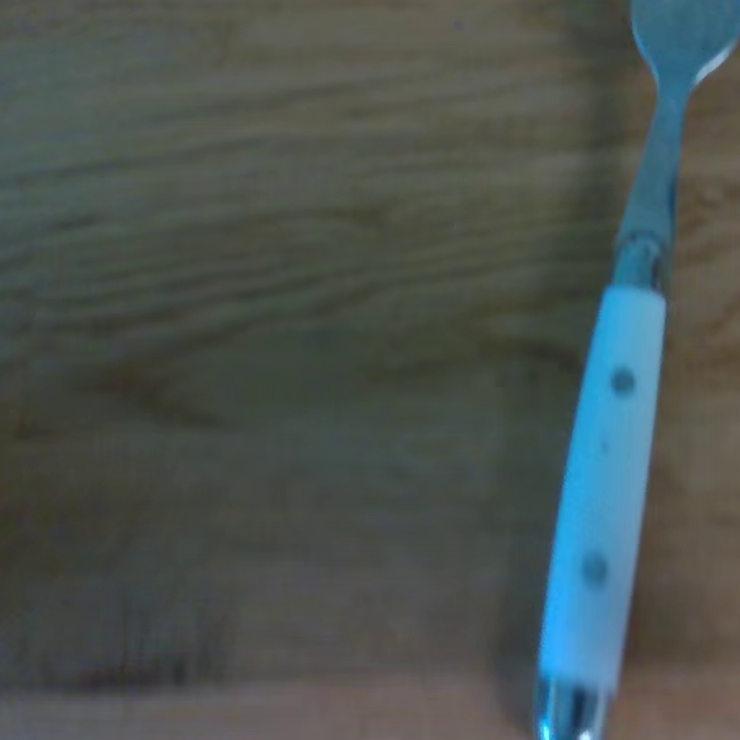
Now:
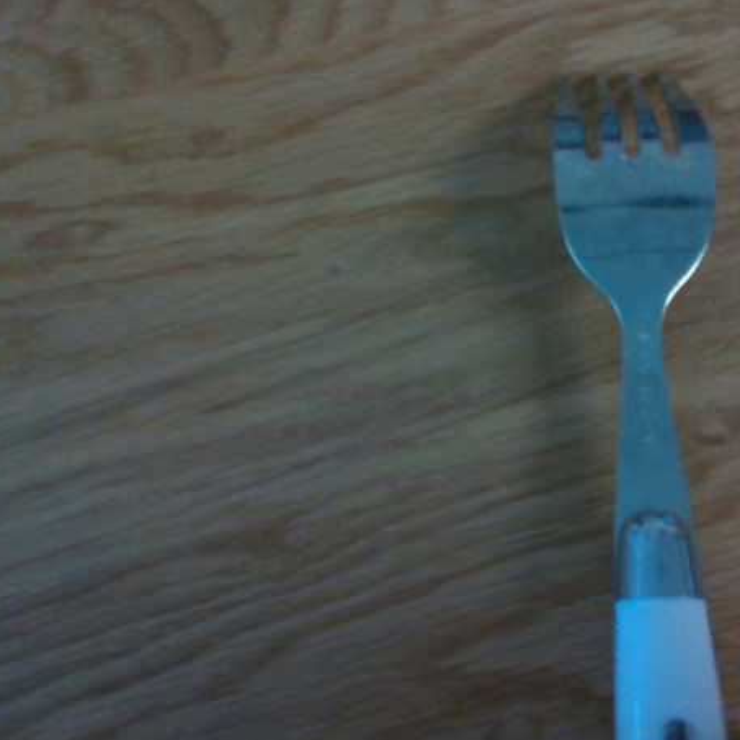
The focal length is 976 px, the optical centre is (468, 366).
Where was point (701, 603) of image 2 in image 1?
[663, 300]
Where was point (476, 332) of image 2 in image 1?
[551, 92]
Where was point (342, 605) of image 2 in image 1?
[416, 270]
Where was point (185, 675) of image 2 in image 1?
[302, 294]
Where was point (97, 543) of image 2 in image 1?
[252, 195]
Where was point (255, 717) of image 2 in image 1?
[345, 330]
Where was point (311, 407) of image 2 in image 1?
[416, 128]
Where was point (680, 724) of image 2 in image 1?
[625, 372]
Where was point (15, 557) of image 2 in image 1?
[194, 195]
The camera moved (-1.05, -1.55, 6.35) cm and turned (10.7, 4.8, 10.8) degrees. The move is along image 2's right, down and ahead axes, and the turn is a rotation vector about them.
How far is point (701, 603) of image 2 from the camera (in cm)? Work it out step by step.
Same point in image 1: (663, 300)
Lens distortion: small
Without the rotation = (663, 300) rotated by (-10.7, -4.8, -10.8) degrees = (581, 454)
Parallax in y = 454 - 603 = -149 px
Pixels from centre = 454 - 366 = 88 px
Depth = (focal length * move down - pixels from centre * move ahead) / parallax = (976 * (-1.55) - 88 * 6.35) / (-149) = (-1512.8 - 558.8) / (-149) = -2071.6 / (-149) = 13.9 cm
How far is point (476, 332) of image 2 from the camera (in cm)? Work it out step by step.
Same point in image 1: (551, 92)
Lens distortion: small
Without the rotation = (551, 92) rotated by (-10.7, -4.8, -10.8) degrees = (434, 278)
Parallax in y = 278 - 332 = -54 px
Pixels from centre = 278 - 366 = -88 px
Depth = (focal length * move down - pixels from centre * move ahead) / parallax = (976 * (-1.55) - (-88) * 6.35) / (-54) = (-1512.8 - (-558.8)) / (-54) = -954 / (-54) = 17.7 cm
